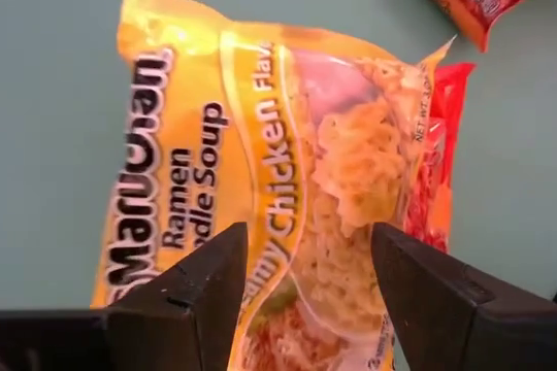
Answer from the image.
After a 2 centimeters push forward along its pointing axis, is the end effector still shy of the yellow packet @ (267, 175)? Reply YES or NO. NO
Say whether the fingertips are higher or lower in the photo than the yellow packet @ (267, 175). lower
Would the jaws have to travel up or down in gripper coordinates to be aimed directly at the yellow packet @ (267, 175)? up
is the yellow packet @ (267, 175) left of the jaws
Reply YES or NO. YES
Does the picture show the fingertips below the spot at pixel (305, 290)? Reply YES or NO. NO
